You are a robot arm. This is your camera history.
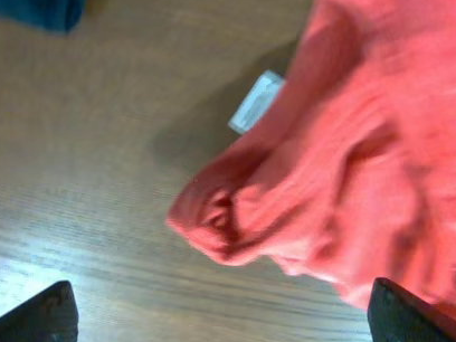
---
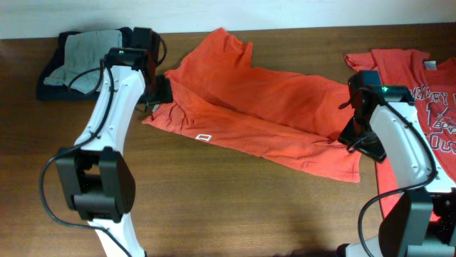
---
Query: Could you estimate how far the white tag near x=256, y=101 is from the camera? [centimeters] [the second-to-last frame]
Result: 19.7 centimeters
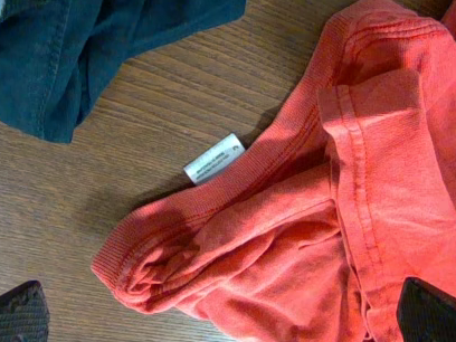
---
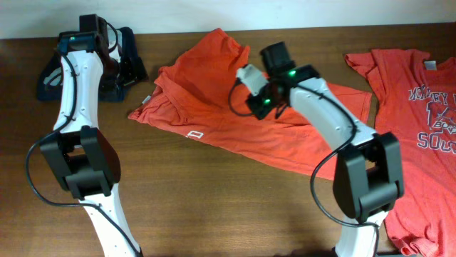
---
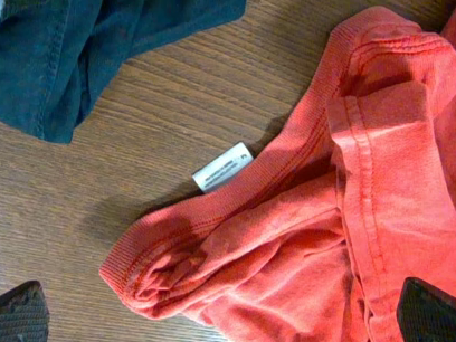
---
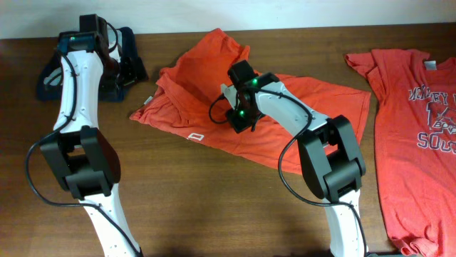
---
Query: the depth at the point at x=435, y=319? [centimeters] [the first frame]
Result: 7.0 centimeters
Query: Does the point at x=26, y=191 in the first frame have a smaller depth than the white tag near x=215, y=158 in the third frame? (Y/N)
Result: N
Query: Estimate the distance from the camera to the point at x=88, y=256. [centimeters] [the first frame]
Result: 23.3 centimeters
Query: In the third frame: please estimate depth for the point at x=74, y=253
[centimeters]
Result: 19.6 centimeters
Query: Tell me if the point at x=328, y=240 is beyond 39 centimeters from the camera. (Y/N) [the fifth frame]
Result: N
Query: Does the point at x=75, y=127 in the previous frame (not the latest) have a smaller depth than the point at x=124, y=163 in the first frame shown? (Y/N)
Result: Y
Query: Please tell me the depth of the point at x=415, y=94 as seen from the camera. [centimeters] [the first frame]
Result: 17.2 centimeters
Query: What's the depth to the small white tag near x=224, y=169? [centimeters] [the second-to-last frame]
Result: 20.0 centimeters
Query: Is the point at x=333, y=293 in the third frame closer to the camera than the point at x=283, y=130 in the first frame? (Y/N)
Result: N
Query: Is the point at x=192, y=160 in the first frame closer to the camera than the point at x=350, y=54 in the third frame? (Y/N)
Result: N
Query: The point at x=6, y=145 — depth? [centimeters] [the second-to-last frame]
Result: 17.5 centimeters
